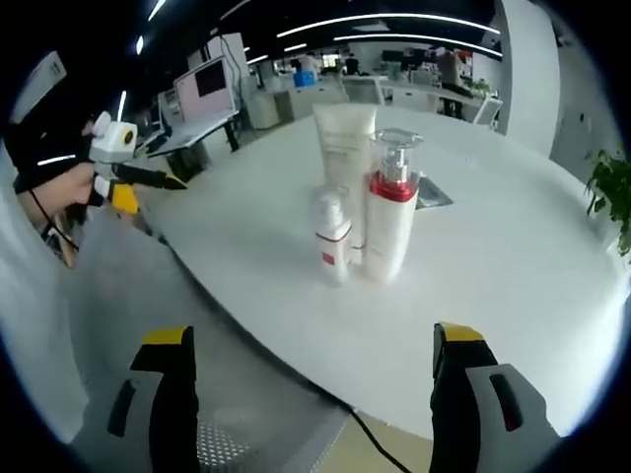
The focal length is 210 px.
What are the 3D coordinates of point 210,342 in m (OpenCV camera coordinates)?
(-0.129, 0.133, 0.217)

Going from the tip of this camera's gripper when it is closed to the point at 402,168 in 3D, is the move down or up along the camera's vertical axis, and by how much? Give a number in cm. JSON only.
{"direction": "up", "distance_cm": 10.8}

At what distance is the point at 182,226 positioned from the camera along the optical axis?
0.40 meters

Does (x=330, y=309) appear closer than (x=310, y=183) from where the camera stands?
Yes

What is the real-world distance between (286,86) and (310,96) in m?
0.65

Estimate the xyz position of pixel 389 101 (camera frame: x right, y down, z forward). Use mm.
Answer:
(894, -1565, 1929)

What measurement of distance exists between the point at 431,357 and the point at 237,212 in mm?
396

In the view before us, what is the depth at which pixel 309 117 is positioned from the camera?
2.875 feet

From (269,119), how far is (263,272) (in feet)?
12.83

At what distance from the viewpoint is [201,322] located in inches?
9.37

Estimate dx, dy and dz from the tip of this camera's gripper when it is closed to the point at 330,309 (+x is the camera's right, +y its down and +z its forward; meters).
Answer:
(0.009, 0.027, 0.098)

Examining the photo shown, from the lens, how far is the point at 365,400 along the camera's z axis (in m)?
0.15

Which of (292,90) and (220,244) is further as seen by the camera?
(292,90)

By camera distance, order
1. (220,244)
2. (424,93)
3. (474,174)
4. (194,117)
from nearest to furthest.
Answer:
1. (220,244)
2. (474,174)
3. (194,117)
4. (424,93)

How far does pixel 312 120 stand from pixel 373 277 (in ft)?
2.69

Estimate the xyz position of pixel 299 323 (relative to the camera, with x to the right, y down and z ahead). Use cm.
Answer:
(-1.5, 9.6, 21.9)

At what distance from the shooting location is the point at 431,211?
310mm

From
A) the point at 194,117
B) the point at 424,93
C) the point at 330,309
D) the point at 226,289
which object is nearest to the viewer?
the point at 330,309

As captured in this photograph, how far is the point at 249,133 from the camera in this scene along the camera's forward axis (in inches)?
141.03

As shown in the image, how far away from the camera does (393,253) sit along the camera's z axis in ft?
0.65

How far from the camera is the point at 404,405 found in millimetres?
134

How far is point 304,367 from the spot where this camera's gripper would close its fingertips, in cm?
9.6

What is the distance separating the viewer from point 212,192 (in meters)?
0.48

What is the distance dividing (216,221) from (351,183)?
0.30 metres

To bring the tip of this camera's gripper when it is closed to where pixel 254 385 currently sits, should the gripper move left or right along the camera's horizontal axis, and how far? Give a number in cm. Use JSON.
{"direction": "left", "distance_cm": 7.2}

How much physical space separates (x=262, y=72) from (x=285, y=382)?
620.5 cm

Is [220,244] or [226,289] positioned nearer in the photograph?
[226,289]
